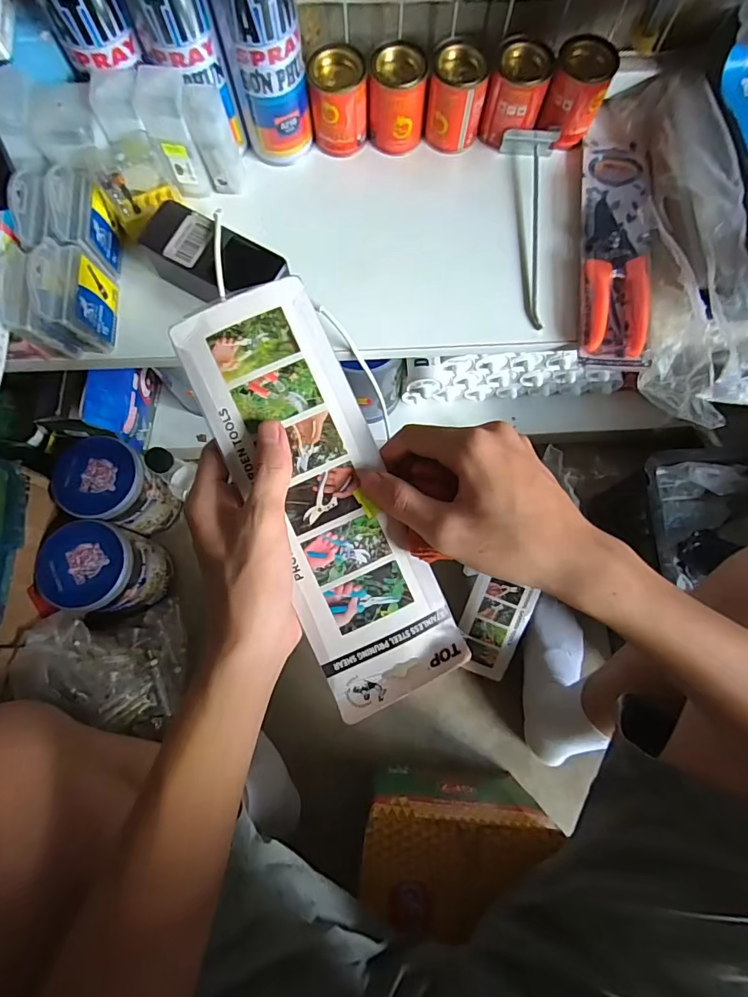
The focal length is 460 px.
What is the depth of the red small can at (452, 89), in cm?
45.7
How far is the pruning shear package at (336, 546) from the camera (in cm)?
28.7
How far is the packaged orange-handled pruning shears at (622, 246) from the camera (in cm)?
45.4
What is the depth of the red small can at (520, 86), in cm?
45.6
